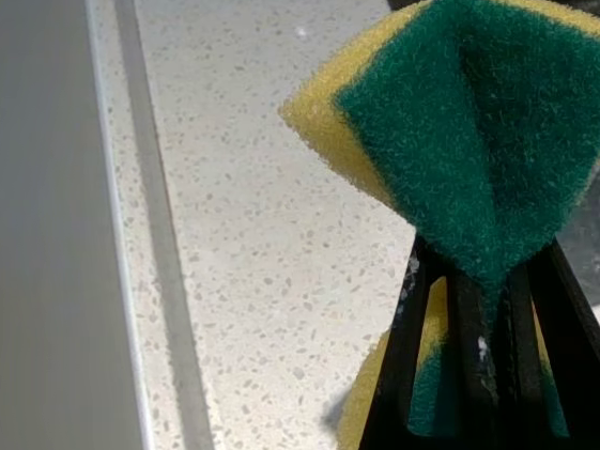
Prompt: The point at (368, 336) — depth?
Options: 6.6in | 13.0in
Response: 13.0in

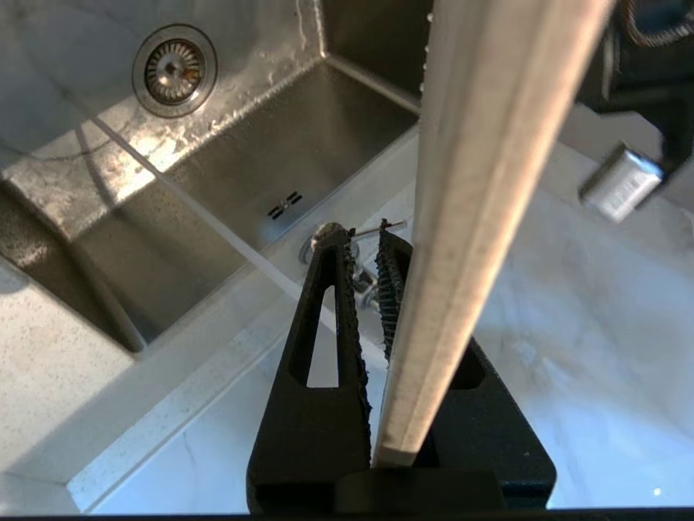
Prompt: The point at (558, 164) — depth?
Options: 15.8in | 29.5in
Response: 29.5in

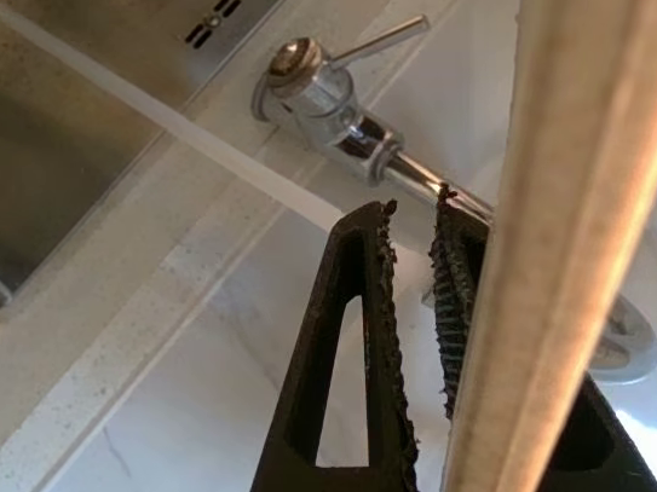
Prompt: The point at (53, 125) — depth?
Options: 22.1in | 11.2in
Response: 22.1in

